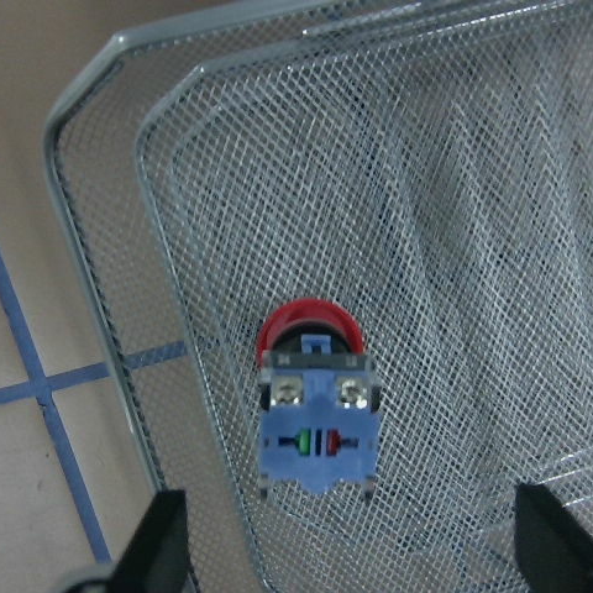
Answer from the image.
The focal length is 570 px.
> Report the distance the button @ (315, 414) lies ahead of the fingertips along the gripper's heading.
0.057 meters
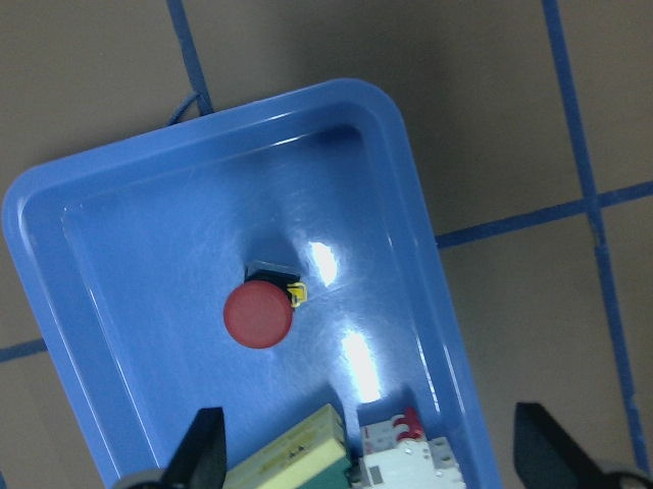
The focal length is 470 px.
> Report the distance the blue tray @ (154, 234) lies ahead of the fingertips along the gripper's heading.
0.167 meters
